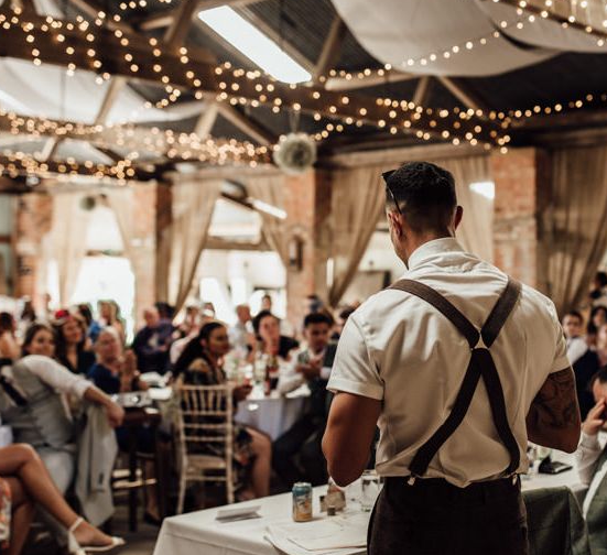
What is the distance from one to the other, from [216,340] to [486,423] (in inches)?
167

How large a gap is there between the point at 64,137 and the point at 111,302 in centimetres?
191

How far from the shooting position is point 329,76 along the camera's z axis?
922 cm

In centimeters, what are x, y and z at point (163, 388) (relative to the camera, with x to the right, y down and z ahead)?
(-116, 91, 725)

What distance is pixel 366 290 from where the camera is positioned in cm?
1684

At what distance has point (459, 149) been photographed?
10.5 meters

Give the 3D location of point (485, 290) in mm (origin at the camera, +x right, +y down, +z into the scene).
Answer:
(374, 26, 1832)

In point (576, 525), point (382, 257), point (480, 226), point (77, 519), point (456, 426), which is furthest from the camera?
point (382, 257)

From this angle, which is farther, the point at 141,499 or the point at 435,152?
the point at 435,152

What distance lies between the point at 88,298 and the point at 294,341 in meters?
10.0

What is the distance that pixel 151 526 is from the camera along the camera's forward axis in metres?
5.75

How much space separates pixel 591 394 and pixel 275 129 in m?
6.32

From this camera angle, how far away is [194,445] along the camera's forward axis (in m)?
5.92

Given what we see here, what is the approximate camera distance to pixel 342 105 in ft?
25.7

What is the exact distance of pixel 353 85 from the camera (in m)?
9.74

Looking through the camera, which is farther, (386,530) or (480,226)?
(480,226)

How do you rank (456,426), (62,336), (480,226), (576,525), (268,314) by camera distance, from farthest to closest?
(480,226) → (268,314) → (62,336) → (576,525) → (456,426)

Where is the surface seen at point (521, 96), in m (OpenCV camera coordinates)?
(2.33, -1.94, 9.46)

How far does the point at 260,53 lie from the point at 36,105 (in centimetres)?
270

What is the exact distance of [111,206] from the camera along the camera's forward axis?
14.2m

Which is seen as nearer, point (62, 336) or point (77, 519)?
point (77, 519)

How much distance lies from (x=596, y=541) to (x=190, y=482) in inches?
139

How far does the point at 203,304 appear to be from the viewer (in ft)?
37.1
